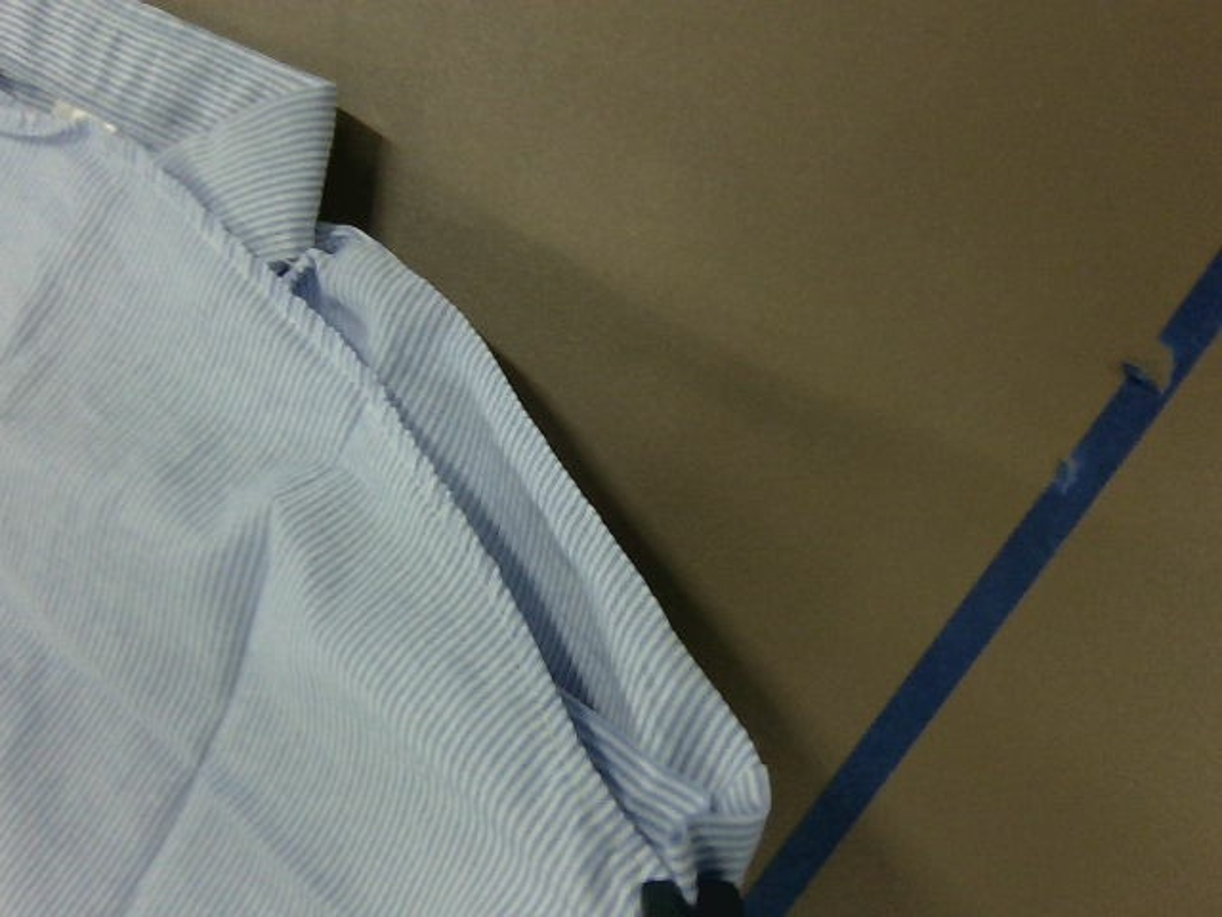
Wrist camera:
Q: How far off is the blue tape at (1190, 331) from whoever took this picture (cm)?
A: 19.9 cm
